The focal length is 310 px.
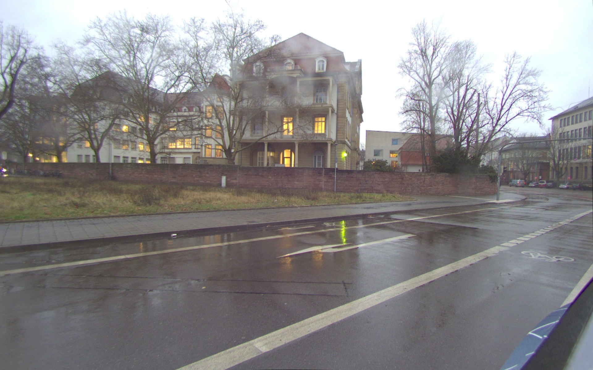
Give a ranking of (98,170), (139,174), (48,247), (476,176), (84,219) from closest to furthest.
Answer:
(48,247) < (84,219) < (476,176) < (139,174) < (98,170)

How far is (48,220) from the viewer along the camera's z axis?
8.66m

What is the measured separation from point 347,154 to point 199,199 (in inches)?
1403

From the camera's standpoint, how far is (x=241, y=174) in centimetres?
3275

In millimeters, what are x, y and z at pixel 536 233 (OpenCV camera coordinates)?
(7577, 1557, 9544)

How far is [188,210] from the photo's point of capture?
1147cm

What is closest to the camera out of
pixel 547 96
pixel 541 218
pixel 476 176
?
pixel 541 218

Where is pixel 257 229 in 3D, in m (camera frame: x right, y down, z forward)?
(-1.10, 1.43, 9.47)

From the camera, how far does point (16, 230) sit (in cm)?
742

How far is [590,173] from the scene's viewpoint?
73.0 metres

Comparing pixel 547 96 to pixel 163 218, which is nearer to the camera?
pixel 163 218

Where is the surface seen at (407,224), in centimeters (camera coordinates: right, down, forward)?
(415, 149, 1111)

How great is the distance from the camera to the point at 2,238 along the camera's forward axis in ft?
21.7

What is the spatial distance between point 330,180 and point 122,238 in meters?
24.5

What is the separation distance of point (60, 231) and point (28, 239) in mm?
841

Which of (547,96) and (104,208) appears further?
(547,96)

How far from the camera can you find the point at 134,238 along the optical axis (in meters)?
7.63

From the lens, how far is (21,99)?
3921 centimetres

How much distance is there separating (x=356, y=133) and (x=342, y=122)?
1459 cm

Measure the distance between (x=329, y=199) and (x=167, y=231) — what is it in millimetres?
11470

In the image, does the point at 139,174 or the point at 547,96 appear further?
the point at 139,174

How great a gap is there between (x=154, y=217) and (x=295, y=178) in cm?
2178

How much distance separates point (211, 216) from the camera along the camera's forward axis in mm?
10747
